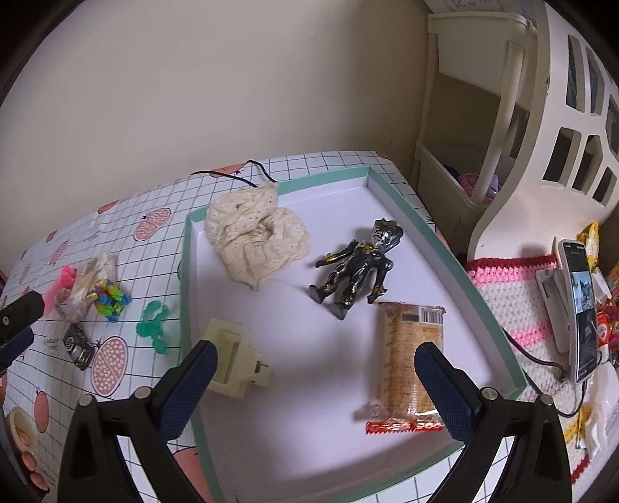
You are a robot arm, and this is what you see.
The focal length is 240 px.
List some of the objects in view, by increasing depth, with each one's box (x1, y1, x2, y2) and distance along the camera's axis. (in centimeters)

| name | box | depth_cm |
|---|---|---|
| packaged snack bar | [366, 302, 445, 434] | 12.1 |
| white tray | [181, 166, 525, 503] | 13.3 |
| cream plastic part | [203, 318, 271, 398] | 14.4 |
| black toy figurine | [309, 219, 404, 320] | 18.3 |
| colorful small toy | [136, 301, 169, 354] | 19.8 |
| cream fabric scrunchie | [205, 183, 310, 290] | 20.9 |

